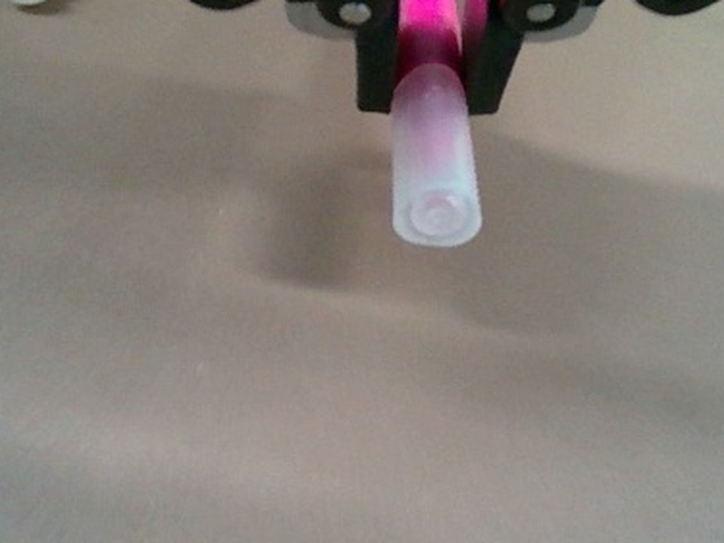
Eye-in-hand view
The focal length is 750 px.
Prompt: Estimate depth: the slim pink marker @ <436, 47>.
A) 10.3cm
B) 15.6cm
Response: B

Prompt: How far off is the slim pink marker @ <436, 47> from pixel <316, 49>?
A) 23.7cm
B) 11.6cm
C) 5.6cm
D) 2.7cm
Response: C

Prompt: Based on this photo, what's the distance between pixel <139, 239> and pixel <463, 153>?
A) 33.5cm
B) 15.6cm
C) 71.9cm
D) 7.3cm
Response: D

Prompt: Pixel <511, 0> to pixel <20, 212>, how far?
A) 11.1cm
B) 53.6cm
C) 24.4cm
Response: A

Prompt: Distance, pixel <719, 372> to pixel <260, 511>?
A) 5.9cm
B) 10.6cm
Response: B

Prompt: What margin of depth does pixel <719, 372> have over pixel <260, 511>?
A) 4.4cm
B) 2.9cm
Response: B

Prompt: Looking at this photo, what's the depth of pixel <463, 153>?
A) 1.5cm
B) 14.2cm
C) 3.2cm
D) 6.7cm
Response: B

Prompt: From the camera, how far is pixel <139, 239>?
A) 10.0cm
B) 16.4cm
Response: B

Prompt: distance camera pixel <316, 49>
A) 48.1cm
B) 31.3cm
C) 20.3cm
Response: C

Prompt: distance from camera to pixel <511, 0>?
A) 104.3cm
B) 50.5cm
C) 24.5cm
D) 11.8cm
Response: D

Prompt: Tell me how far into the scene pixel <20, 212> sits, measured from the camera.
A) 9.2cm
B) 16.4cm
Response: B

